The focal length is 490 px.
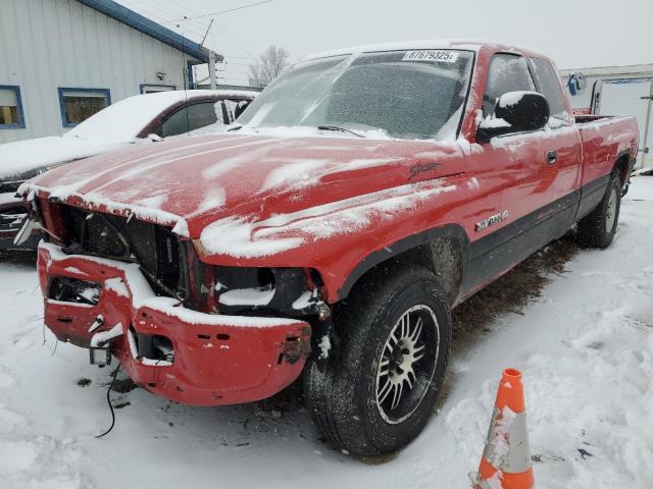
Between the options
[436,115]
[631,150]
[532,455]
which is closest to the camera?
[532,455]

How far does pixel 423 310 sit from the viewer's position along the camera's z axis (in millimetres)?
2242

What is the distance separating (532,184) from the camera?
122 inches

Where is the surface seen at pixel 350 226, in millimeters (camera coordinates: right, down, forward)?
(89, -66, 1819)

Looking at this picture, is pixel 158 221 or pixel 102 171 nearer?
pixel 158 221

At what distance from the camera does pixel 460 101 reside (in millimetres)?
2662

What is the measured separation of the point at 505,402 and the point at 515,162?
5.49 ft

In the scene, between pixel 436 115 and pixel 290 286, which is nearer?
pixel 290 286

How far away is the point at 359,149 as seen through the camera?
2232mm

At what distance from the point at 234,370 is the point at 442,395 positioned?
1.36 m

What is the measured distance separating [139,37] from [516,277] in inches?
403

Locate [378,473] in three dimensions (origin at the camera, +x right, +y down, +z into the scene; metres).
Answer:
(0.22, 0.97, 2.08)

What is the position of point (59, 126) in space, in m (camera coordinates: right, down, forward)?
(-5.57, -2.46, 10.27)

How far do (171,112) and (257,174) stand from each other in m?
4.20

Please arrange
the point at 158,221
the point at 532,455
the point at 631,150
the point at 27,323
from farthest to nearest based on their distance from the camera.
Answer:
the point at 631,150
the point at 27,323
the point at 532,455
the point at 158,221

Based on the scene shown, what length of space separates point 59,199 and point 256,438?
1.41 meters

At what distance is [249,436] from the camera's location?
2.36m

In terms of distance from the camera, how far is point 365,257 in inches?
73.1

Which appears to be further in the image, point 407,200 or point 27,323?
point 27,323

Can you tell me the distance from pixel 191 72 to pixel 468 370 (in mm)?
12152

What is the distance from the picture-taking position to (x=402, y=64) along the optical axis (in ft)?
9.64

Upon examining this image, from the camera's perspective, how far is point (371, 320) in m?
1.93

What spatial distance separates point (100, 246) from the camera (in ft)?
7.34
